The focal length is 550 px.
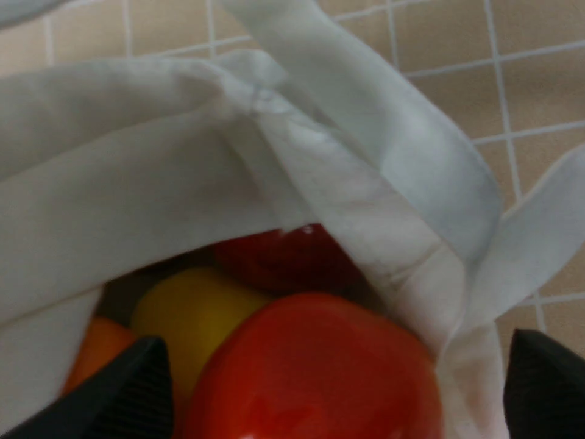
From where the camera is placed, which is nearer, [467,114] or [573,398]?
[573,398]

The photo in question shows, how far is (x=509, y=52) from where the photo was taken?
280 mm

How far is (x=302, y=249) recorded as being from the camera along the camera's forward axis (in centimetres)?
23.0

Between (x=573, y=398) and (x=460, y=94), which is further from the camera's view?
(x=460, y=94)

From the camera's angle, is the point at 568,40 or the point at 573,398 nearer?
the point at 573,398

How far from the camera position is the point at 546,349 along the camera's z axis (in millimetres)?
108

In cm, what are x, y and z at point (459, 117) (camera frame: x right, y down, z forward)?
(8.5, -5.2, 27.9)

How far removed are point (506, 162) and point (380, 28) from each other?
0.095 m

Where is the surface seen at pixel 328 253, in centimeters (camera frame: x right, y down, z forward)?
(1.5, 1.5, 23.2)

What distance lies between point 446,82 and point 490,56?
2.5cm

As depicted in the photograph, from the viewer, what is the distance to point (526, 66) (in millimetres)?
278

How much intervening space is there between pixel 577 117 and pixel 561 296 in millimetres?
90

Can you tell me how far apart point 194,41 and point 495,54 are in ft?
0.514

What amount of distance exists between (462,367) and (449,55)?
15.6 centimetres

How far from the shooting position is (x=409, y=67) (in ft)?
0.932

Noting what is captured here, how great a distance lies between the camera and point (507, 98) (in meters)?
0.278

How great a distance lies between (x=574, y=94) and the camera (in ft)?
0.900

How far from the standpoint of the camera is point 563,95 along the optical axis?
0.902 feet

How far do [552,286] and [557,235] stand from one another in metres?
0.026

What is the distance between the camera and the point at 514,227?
0.891 ft

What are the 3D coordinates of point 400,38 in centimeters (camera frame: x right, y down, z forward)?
(5.6, -9.4, 28.7)
